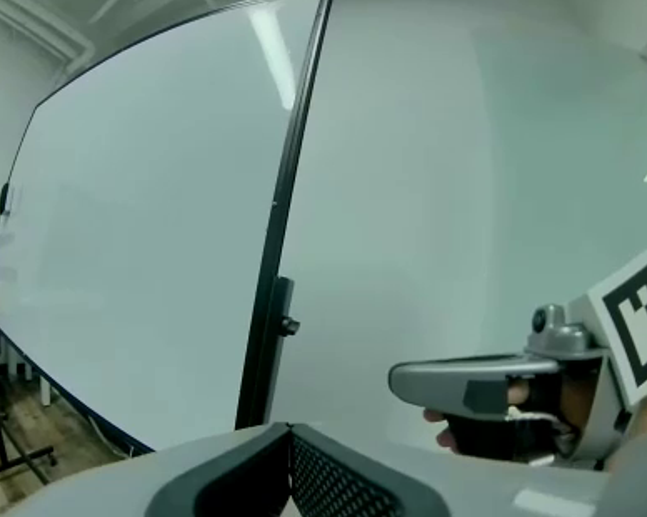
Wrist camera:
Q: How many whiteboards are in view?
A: One
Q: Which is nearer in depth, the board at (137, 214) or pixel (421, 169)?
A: board at (137, 214)
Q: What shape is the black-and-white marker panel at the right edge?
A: It looks like a flat square panel, partly cut off by the edge of the photo.
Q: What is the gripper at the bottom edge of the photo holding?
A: Nothing
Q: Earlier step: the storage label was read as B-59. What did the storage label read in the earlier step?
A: B-59
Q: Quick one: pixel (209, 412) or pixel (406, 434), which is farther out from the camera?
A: pixel (406, 434)
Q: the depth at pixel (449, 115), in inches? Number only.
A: 36.3
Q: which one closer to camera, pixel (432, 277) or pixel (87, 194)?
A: pixel (87, 194)
